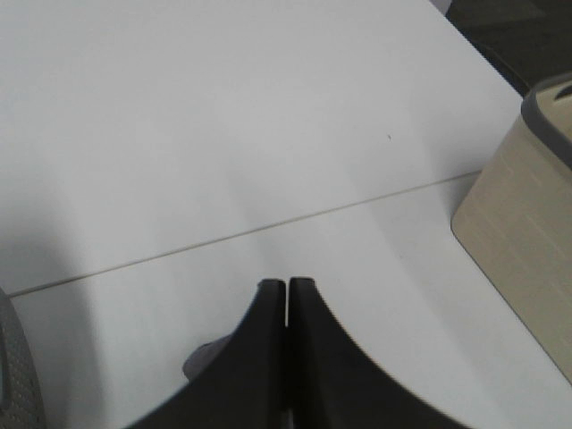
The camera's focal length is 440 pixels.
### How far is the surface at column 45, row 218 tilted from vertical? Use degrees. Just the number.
90

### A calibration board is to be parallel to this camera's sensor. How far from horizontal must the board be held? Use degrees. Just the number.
34

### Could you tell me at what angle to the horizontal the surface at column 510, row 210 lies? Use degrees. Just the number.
86

